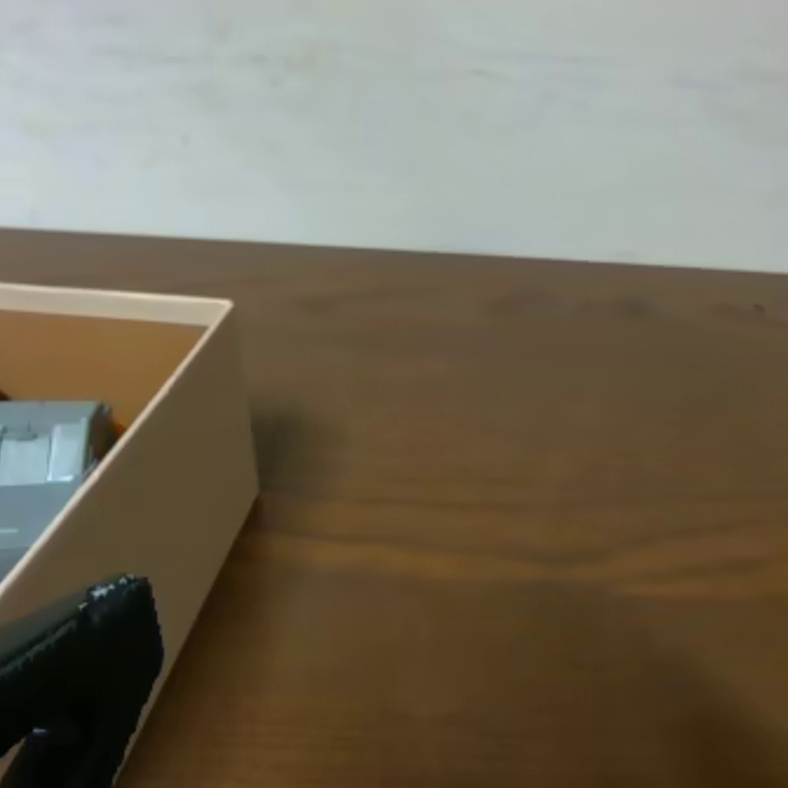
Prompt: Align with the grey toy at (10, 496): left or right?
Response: left

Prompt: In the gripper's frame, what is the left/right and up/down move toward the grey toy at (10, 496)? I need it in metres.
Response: left: 0.171, then down: 0.078

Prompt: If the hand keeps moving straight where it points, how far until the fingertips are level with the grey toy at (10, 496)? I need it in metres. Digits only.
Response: 0.143

